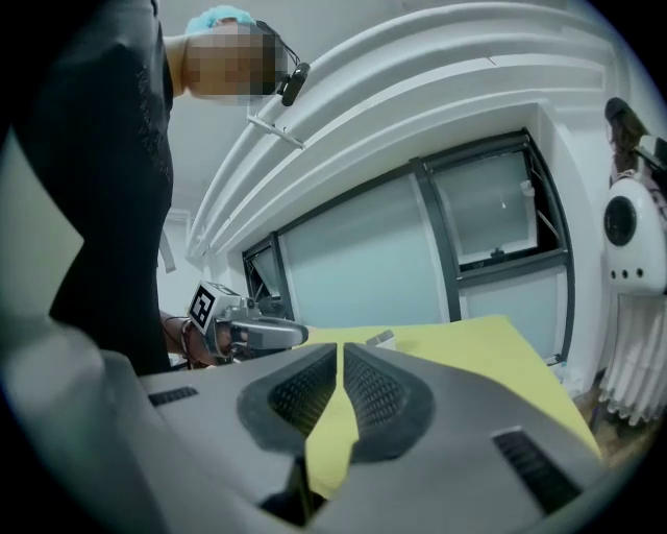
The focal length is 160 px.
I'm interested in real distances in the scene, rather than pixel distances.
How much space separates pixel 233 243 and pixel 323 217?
4.608 ft

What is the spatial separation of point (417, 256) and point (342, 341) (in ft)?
2.51

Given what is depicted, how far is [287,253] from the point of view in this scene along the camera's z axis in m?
1.83

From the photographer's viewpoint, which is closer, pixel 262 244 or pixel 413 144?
pixel 413 144

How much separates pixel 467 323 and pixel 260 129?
148.7 centimetres

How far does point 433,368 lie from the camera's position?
0.199 ft

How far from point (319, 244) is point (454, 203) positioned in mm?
1211

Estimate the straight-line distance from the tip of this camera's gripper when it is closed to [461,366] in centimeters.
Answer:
54.9

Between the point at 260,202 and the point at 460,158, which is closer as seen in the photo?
the point at 460,158

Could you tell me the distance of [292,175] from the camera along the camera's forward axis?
1.17 m

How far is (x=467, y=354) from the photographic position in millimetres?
405

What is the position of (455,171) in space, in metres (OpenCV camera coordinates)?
(0.867, -0.669, 0.880)

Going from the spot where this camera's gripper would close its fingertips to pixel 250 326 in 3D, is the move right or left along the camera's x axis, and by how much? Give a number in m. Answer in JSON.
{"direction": "left", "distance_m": 0.107}

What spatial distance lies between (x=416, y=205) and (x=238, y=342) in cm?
121.2

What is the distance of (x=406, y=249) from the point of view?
3.553ft

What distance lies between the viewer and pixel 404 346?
59.4 cm

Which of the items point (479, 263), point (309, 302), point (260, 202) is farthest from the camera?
point (309, 302)

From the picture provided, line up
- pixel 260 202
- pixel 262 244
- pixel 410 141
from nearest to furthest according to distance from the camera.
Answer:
1. pixel 410 141
2. pixel 260 202
3. pixel 262 244

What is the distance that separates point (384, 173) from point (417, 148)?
313mm

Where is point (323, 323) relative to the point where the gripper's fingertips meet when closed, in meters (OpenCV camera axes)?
(-0.130, 0.587, 1.496)

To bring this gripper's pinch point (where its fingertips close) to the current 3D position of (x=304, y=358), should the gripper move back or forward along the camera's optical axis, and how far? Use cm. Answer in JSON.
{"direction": "back", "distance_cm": 2.0}

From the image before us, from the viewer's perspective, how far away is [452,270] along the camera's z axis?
33.17 inches

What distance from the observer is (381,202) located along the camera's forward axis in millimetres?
1152

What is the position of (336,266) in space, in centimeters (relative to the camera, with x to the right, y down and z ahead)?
(-0.4, 2.6, 144.4)

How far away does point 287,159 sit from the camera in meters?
1.00

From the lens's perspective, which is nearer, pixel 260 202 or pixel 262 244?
pixel 260 202

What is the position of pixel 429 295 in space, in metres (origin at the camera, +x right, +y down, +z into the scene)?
(0.666, 0.229, 1.014)
